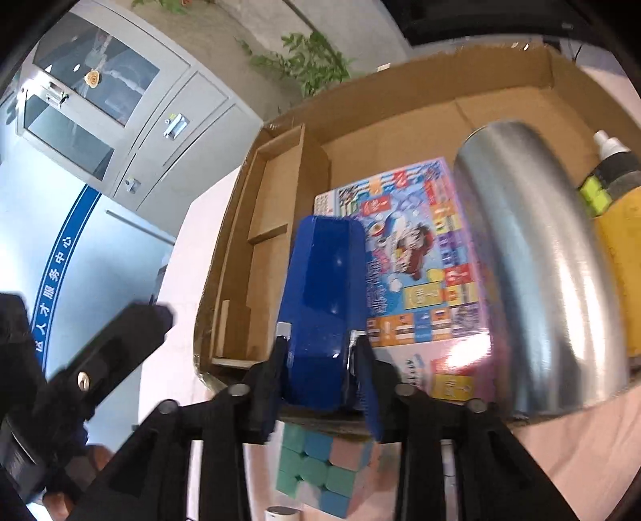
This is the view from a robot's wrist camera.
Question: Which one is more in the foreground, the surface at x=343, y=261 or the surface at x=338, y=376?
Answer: surface at x=338, y=376

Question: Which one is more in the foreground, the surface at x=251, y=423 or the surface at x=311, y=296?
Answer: surface at x=251, y=423

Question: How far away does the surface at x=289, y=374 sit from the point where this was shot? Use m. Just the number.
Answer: 0.099

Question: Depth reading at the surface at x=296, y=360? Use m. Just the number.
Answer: 0.101

